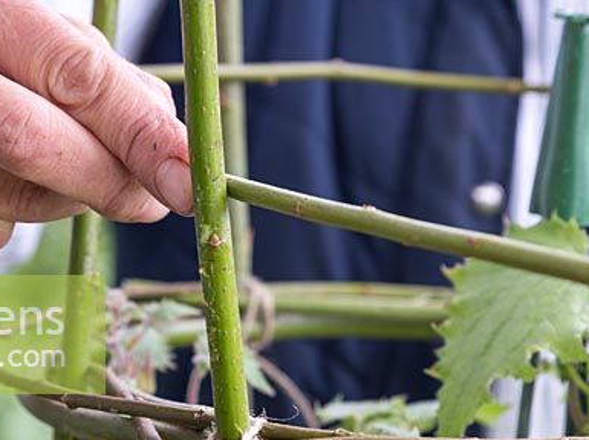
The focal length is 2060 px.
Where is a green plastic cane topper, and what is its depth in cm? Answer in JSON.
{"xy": [580, 130], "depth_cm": 78.6}
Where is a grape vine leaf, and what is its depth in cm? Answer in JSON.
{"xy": [522, 324], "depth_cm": 72.4}
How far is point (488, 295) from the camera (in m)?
0.747
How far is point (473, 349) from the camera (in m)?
0.733
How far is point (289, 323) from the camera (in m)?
0.953
